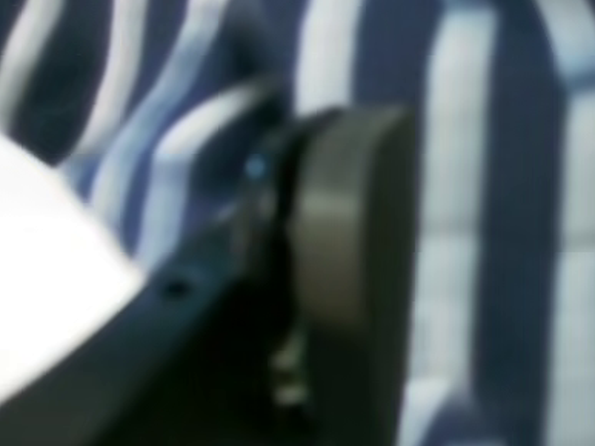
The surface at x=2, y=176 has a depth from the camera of 296 mm.
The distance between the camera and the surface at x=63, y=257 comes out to 279 mm.
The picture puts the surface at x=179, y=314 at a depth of 85 mm.
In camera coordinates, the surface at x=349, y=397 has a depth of 97 mm.
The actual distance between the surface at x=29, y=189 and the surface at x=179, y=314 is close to 215 mm.
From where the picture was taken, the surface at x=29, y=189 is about 288 mm away.
